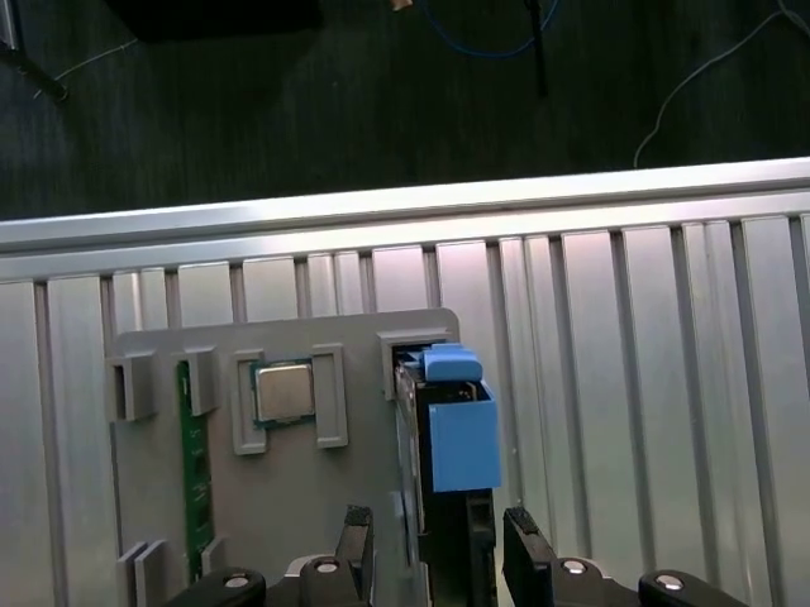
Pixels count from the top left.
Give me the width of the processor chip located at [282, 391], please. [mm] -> 31 millimetres
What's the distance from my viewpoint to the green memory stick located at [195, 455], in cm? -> 28 centimetres from the camera.
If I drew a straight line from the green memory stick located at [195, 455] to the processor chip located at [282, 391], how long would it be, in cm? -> Just about 6 centimetres.
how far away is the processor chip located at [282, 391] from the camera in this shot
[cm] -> Looks like 29 centimetres.
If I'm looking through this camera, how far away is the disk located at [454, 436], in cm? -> The depth is 15 centimetres.
